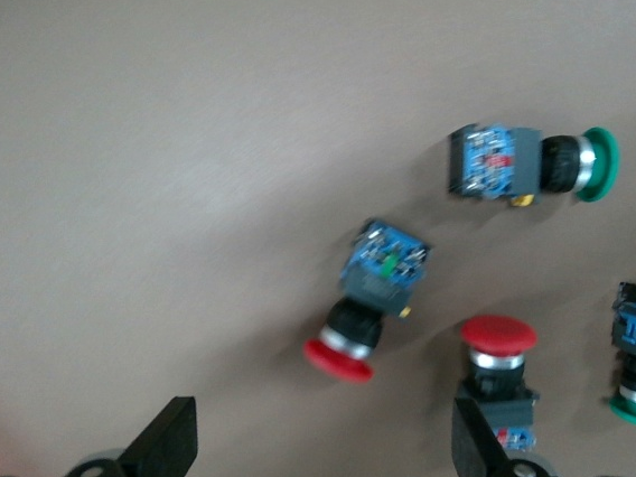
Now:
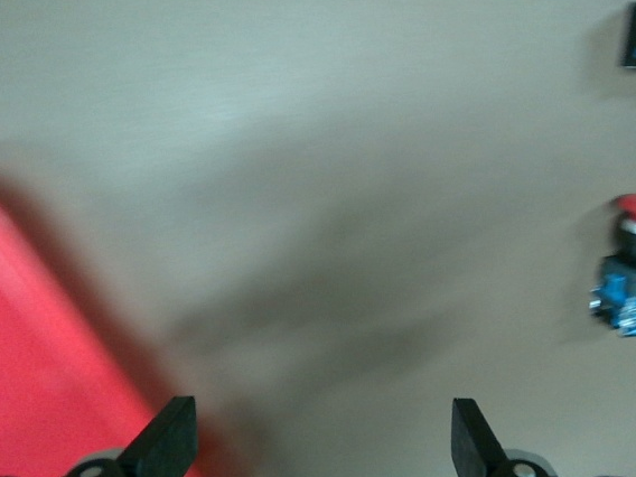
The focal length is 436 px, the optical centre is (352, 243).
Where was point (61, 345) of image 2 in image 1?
out of view
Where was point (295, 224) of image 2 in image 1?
[126, 362]
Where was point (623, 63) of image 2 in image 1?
[450, 190]
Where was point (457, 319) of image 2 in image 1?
[306, 450]
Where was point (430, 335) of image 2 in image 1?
[278, 467]
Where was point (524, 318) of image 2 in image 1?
[381, 446]
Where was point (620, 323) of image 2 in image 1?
hidden
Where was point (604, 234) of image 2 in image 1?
[458, 357]
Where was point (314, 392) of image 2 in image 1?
out of view
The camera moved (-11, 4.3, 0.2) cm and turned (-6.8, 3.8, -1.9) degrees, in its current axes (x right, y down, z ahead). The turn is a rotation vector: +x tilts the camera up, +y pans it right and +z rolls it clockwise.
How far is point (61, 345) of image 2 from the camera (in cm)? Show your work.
Same point in image 1: out of view, so can't triangulate
Depth ≈ 19.6 cm
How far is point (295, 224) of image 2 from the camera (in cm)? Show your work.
Same point in image 1: (126, 362)
Lens distortion: small
Without the rotation = (126, 362) rotated by (6.8, -3.8, 1.9) degrees = (91, 303)
Parallax in x = 91 − 295 = -204 px
Pixels from centre = 91 − 352 = -261 px
Depth = (focal length × move right − pixels from centre × move ahead) ÷ parallax = (436 × (-11) − (-261) × 0.2) ÷ (-204) = (-4796 − (-52.2)) ÷ (-204) = -4743.8 ÷ (-204) = 23.3 cm
